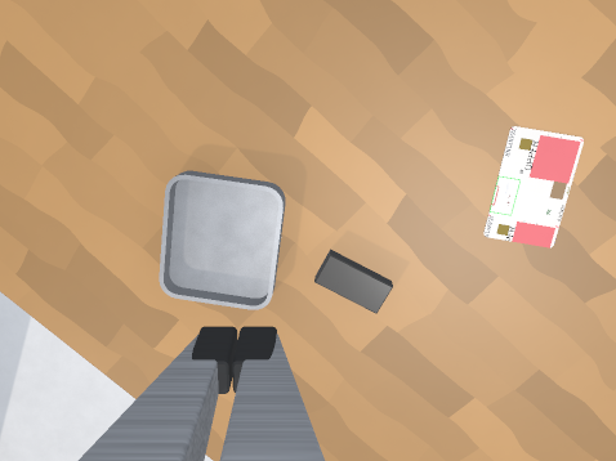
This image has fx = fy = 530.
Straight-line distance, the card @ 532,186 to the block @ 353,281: 6.0 in.
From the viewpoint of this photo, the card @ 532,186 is 15.6 in away.
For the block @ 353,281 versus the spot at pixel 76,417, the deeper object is the spot at pixel 76,417.
